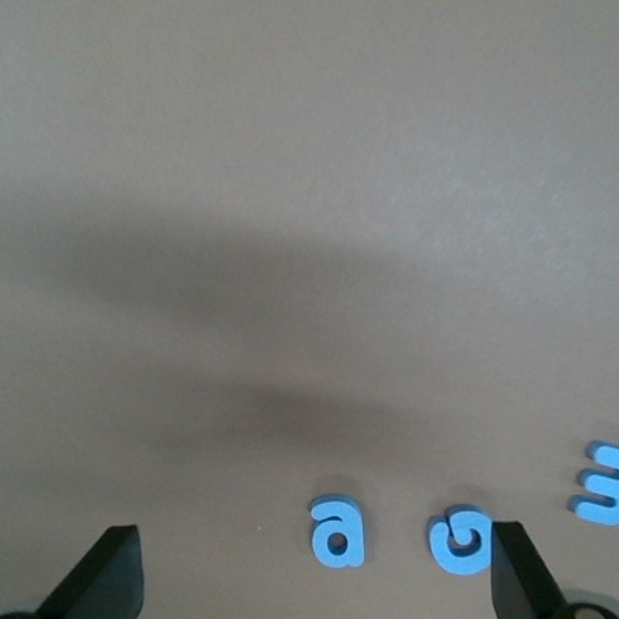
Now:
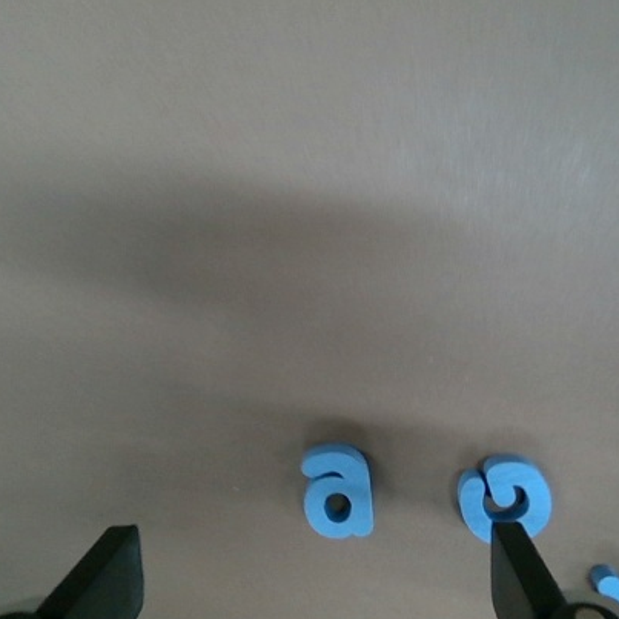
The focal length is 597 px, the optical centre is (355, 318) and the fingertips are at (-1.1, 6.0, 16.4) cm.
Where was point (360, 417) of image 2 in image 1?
[354, 470]
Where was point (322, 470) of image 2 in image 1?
[326, 514]
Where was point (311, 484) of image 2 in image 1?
[317, 525]
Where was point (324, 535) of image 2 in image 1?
[327, 564]
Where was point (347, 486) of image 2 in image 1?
[345, 527]
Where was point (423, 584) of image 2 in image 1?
[402, 605]
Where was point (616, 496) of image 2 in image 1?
[548, 538]
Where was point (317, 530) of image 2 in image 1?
[321, 561]
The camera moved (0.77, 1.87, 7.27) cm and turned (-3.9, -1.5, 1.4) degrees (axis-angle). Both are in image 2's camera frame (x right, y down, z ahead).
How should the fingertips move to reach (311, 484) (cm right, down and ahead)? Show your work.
Match in image 1: (317, 525)
Lens distortion: small
With the camera's turn undone = (317, 525) rotated by (3.9, 1.5, -1.4) degrees = (338, 481)
Parallax in x = 338 − 311 = 27 px
Pixels from centre = 338 − 355 = -17 px
Depth = (focal length × move right − pixels from centre × move ahead) / parallax = (597 × 0.77 − (-17) × 7.27) / 27 = (459.69 − (-123.59)) / 27 = 583.28 / 27 = 21.6 cm
Right of the camera = (x − centre x) × depth / focal length = (311 − 355) × 21.6 / 597 = -1.6 cm
Down from the camera = (y − centre y) × depth / focal length = (484 − 318) × 21.6 / 597 = 6.0 cm
From the fingertips = (right, down, depth) − fingertips = (-1.6, 6.0, 21.6) − (-1.1, 6.0, 16.4) = (-0.5, 0.0, 5.2) cm
Between the fingers? no
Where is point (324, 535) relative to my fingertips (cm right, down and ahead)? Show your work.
Match in image 1: (327, 564)
Lens distortion: small
With the camera's turn undone = (327, 564) rotated by (3.9, 1.5, -1.4) degrees = (349, 518)
Parallax in x = 349 − 324 = 25 px
Pixels from centre = 349 − 355 = -6 px
Depth = (focal length × move right − pixels from centre × move ahead) / parallax = (597 × 0.77 − (-6) × 7.27) / 25 = (459.69 − (-43.62)) / 25 = 503.31 / 25 = 20.1 cm
Right of the camera = (x − centre x) × depth / focal length = (324 − 355) × 20.1 / 597 = -1.0 cm
Down from the camera = (y − centre y) × depth / focal length = (535 − 318) × 20.1 / 597 = 7.3 cm
From the fingertips = (right, down, depth) − fingertips = (-1.0, 7.3, 20.1) − (-1.1, 6.0, 16.4) = (0.1, 1.3, 3.7) cm
Between the fingers? no
